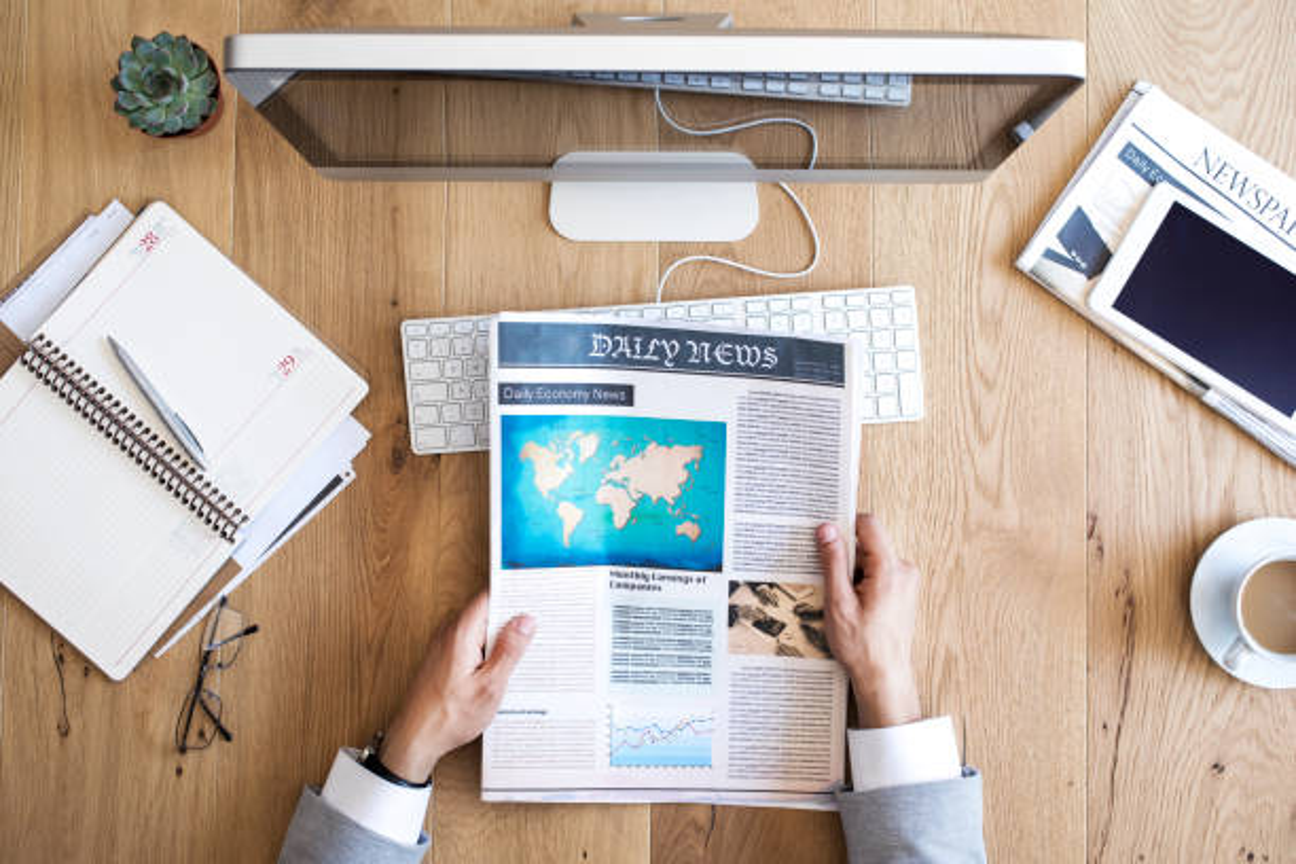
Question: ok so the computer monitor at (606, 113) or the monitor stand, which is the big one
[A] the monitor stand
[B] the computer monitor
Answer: [B]

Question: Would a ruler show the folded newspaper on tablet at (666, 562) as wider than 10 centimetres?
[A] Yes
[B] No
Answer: [A]

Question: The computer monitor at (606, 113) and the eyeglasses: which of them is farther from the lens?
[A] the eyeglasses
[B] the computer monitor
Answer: [A]

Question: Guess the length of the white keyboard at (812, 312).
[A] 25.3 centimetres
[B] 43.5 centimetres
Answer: [B]

